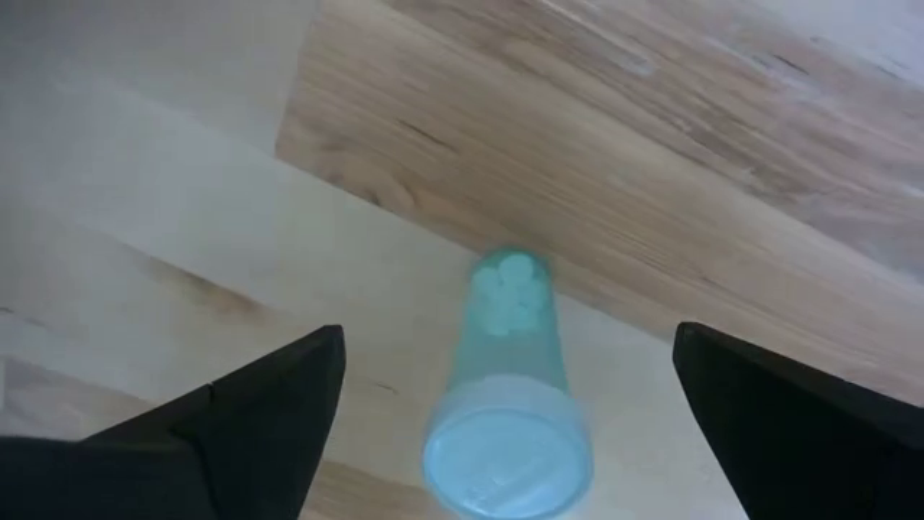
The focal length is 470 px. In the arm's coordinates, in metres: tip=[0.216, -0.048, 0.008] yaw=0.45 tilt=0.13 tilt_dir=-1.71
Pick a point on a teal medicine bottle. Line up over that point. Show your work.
Teal medicine bottle: at (504, 332)
Going straight down, the gripper lands at: (509, 345)
Gap right in the image ≈ -0.001 m
Gap up in the image ≈ 0.012 m
Image right, in the arm's axes = (cos(yaw), sin(yaw)) = (cos(0.45), sin(0.45)) = (0.900, 0.435)
Image up, in the arm's axes = (-sin(yaw), cos(yaw)) = (-0.435, 0.900)
Move = gap right * image right + gap up * image up = -0.001 * (0.900, 0.435) + 0.012 * (-0.435, 0.900) = (-0.006, 0.010) m
Target = tip + move = (0.216, -0.048) + (-0.006, 0.010) = (0.210, -0.038) m
Length of the move = sqrt((-0.006)^2 + 0.010^2) = 0.012 m
Already lined up (within 0.02 m)? 0.012 < 0.02, so yes
